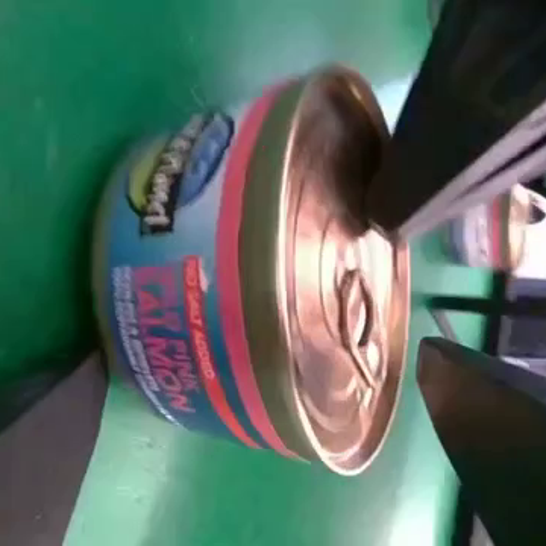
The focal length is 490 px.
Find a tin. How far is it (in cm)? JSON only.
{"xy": [252, 281], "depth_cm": 8.2}
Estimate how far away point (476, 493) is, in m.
0.087
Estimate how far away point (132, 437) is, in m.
0.118
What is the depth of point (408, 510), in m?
0.321
